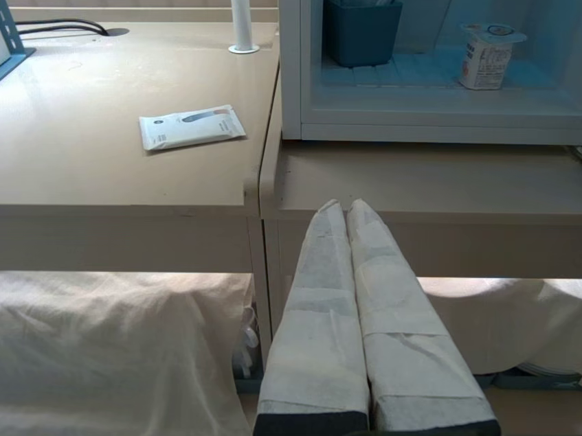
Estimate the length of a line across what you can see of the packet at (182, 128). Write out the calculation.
Actual size ~ 12.2 cm
Endpoints: (141, 134), (239, 120)
Apparent size = sqrt((239 - 141)**2 + (134 - 120)**2) = 99 px
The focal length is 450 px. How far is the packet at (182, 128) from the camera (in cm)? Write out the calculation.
Distance from the camera = focal length * actual size / apparent size = 450 * 12.2 / 99 = 55.5 cm
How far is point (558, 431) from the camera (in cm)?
79.1
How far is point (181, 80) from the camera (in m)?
0.70
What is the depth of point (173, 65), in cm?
76.2
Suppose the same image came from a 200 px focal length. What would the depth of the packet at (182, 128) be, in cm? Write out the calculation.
Distance from the camera = focal length * actual size / apparent size = 200 * 12.2 / 99 = 24.6 cm
